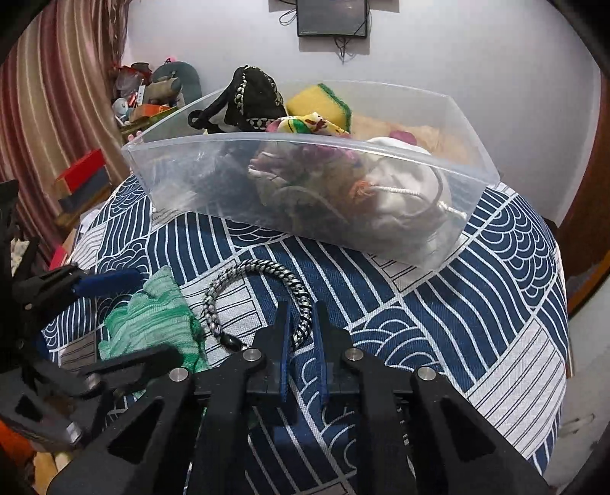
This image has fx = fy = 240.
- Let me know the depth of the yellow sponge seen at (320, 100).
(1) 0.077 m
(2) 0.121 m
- 2
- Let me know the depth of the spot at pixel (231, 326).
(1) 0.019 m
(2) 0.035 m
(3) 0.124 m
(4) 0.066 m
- 3
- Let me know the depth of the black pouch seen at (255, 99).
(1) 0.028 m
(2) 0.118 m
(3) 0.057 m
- 2
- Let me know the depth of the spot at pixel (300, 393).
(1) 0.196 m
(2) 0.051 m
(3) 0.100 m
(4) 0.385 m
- 3
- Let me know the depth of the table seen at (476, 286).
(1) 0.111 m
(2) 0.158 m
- 1
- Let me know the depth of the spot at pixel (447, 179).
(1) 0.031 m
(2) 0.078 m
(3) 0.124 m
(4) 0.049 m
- 2
